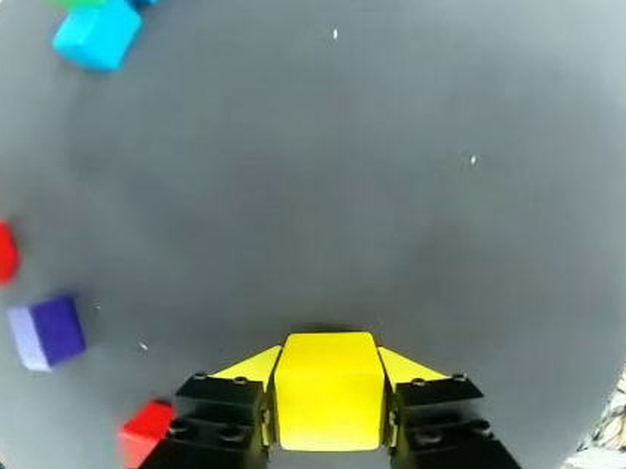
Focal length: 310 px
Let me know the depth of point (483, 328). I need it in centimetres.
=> 10.3cm
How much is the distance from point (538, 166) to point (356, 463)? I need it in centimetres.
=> 14.7cm
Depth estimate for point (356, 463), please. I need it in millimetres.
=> 109mm
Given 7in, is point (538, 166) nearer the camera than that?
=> Yes
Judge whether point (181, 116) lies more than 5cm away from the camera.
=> Yes
